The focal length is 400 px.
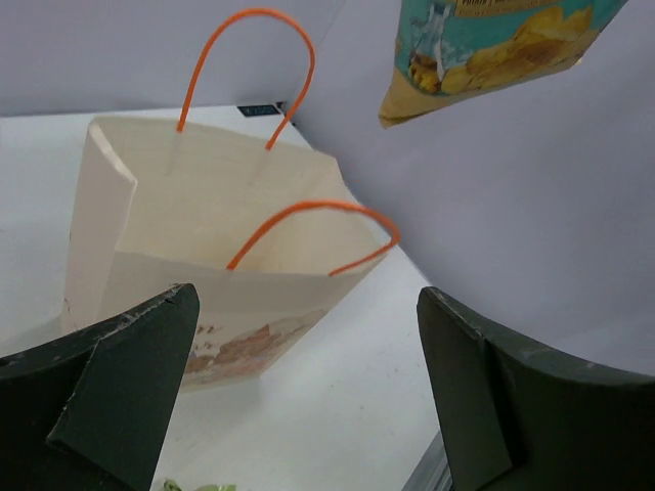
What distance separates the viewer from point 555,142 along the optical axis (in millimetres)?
654

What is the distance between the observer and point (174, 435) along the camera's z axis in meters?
0.415

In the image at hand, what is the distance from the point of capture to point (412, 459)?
54.6cm

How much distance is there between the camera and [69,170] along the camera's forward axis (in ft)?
1.755

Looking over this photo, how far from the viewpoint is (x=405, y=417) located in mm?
581

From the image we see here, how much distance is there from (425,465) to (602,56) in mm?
642

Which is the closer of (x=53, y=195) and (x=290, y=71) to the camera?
(x=53, y=195)

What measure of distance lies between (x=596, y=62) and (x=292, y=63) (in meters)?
0.545

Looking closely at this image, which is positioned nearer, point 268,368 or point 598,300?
point 268,368

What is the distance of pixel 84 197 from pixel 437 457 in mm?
551

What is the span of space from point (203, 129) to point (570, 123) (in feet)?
1.964

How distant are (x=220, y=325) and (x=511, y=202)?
0.614 meters

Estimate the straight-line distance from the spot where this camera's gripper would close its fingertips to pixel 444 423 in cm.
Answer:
6.3

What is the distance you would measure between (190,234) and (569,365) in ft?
1.190

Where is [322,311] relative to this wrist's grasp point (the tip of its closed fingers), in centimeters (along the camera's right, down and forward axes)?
(0.8, 3.8, 20.8)

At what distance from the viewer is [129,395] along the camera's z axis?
0.327 ft

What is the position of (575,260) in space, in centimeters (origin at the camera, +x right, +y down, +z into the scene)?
(44.4, 1.9, 69.1)

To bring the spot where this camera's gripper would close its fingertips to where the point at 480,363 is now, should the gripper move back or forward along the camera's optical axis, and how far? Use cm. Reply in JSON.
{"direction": "back", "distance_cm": 5.9}

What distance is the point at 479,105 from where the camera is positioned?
0.705 m

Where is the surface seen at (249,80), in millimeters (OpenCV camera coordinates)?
(-141, -337, 797)

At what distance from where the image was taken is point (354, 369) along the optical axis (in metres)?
0.586

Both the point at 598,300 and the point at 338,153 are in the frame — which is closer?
the point at 598,300

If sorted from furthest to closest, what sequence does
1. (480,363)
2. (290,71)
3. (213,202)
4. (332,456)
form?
(290,71)
(332,456)
(213,202)
(480,363)

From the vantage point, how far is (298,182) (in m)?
0.374

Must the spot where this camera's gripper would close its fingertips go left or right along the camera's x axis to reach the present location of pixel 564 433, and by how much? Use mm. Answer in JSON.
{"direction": "right", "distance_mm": 42}

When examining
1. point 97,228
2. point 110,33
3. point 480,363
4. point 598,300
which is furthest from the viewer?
point 598,300

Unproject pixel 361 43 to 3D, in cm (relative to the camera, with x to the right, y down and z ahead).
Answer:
(8.4, -41.0, 79.5)
